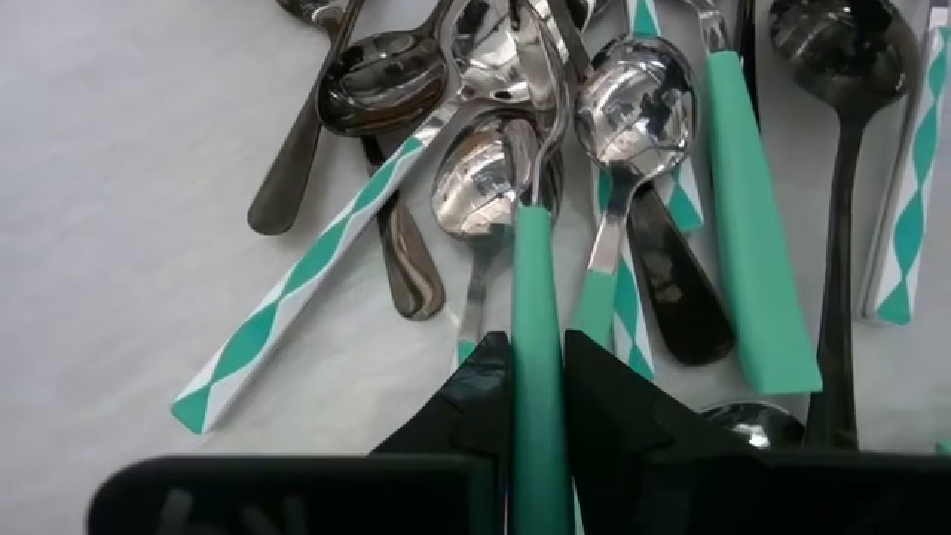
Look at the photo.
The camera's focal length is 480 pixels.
From the camera's view, does putting your hand on the left side of the teal handle seen at (777,351) and pushing move the teal handle seen at (777,351) toward the thick teal-green handle seen at (540,511)?

No.

Trimming one side off the image so that the teal handle seen at (777,351) is cut out, which side goes, the right or left?

Right.

If the two objects were slid sideways until they lined up along the camera's line of sight, which would block the other from view, the thick teal-green handle seen at (540,511) or the teal handle seen at (777,351)?

The thick teal-green handle.

